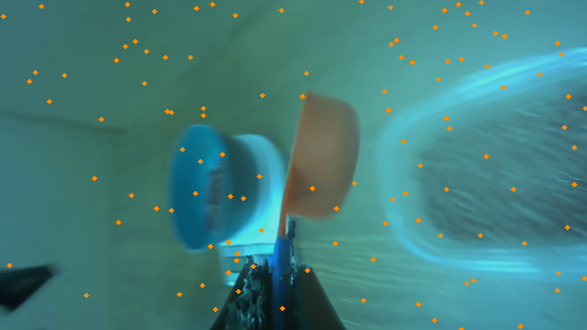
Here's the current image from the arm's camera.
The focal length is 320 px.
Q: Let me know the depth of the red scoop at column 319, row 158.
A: Around 133mm.
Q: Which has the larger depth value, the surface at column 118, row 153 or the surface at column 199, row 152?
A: The surface at column 118, row 153.
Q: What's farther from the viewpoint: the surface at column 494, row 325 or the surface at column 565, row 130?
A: The surface at column 494, row 325.
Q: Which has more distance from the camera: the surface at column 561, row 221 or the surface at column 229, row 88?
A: The surface at column 229, row 88.
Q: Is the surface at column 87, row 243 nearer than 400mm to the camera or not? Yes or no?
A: No.
